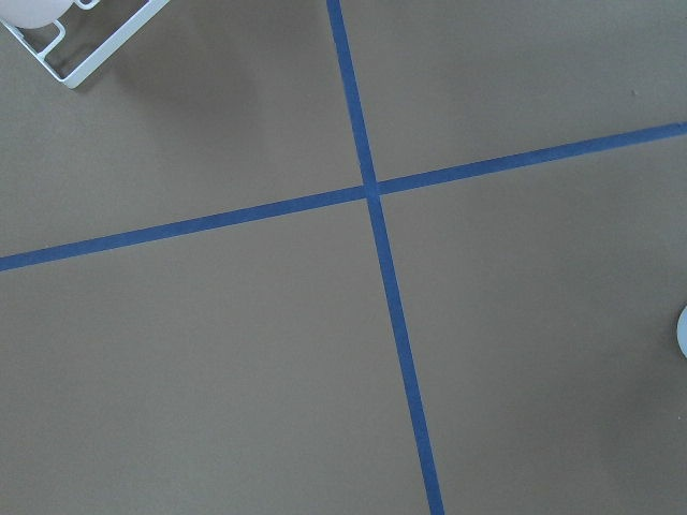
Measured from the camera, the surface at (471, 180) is 36.9cm away.
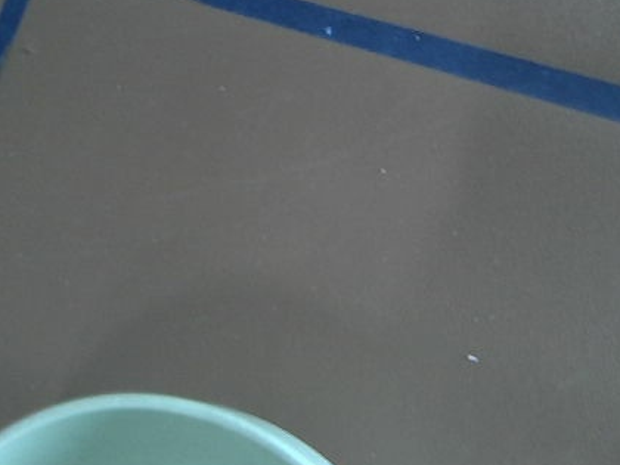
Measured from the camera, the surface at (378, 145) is 20.9cm away.
